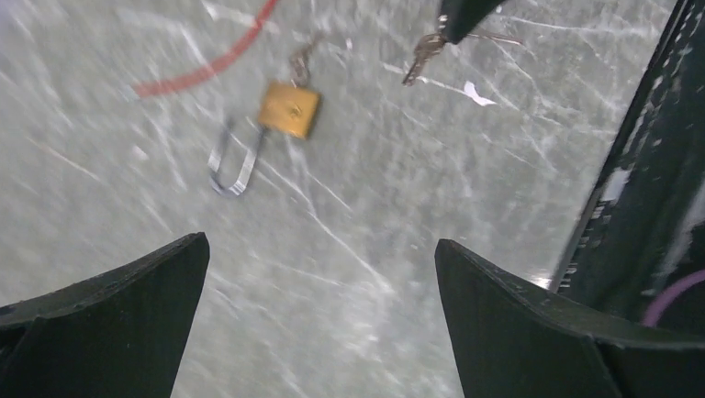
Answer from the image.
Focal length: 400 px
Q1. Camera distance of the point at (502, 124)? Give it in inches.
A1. The point at (502, 124) sits about 14.3 in away.

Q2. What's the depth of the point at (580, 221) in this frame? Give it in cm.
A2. Looks like 34.6 cm.

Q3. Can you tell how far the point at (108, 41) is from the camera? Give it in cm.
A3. Close to 45.4 cm.

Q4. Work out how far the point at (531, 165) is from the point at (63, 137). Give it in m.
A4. Best guess: 0.517 m.

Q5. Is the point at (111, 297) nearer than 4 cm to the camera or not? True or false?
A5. false

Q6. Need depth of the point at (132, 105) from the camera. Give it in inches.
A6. Close to 17.4 in.

